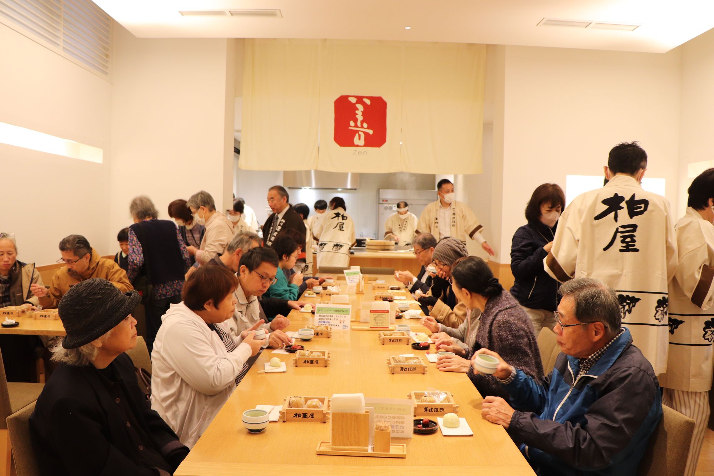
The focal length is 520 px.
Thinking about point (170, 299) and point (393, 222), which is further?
point (393, 222)

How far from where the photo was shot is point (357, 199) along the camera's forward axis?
10984 mm

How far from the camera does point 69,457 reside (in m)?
1.39

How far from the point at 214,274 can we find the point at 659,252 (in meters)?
2.11

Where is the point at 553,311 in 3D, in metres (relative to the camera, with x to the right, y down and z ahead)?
(1.35, 0.51, 3.54)

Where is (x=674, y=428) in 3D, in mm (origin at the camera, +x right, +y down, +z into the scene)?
(911, 545, 1479)

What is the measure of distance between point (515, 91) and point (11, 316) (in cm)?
536

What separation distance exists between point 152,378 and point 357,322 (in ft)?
4.88

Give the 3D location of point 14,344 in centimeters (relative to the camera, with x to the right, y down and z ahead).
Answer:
(-235, 73, 353)

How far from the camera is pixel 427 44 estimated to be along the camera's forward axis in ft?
21.6

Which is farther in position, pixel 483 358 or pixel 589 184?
pixel 589 184

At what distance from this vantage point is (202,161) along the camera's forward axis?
6.09 meters

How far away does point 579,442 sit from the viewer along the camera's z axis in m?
1.52

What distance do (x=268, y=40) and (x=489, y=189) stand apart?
12.9 ft

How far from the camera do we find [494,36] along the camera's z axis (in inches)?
209

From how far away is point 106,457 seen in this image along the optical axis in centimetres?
143

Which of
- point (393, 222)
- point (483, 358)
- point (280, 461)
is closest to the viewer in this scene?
point (280, 461)

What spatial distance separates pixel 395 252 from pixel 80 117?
14.2 feet

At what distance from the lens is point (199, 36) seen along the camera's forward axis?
18.1 ft

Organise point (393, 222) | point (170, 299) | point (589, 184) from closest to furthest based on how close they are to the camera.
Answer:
point (170, 299) < point (589, 184) < point (393, 222)

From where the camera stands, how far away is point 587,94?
604 cm

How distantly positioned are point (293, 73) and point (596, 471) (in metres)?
5.93

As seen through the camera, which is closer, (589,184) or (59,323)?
(59,323)
